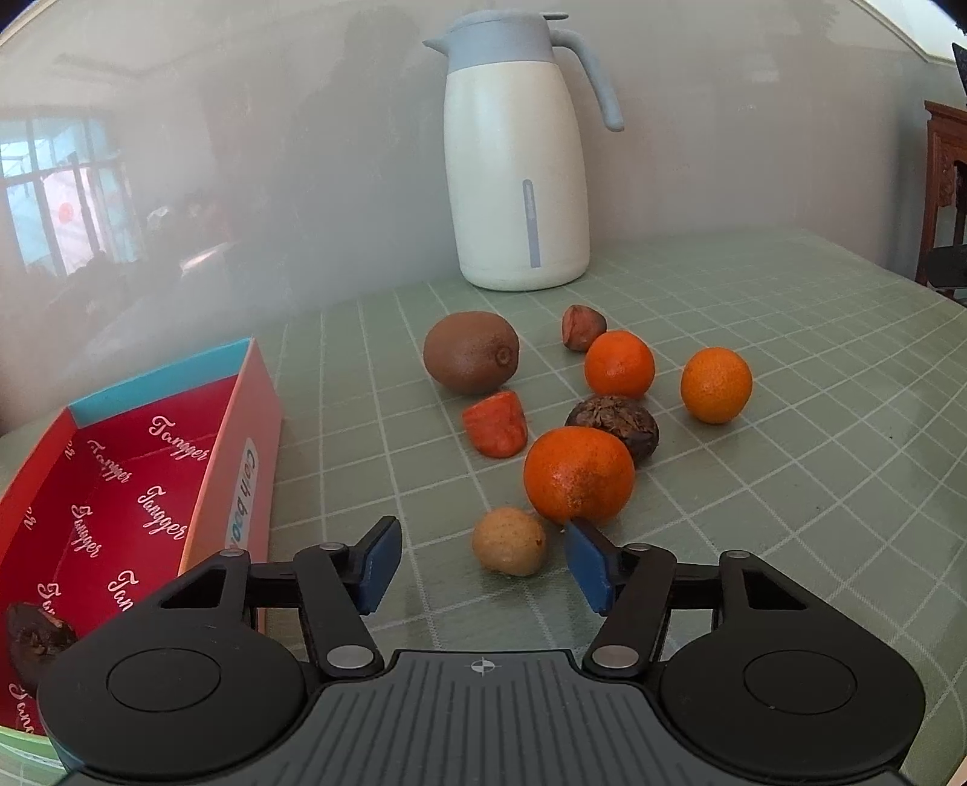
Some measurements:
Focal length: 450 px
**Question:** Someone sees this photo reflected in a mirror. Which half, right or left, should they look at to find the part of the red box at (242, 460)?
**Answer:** Right

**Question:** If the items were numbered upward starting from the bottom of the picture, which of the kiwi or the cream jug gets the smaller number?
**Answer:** The kiwi

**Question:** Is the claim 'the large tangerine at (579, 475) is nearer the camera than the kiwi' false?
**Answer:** No

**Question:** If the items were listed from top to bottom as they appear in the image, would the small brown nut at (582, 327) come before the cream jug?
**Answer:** No

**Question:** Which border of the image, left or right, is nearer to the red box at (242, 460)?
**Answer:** Left

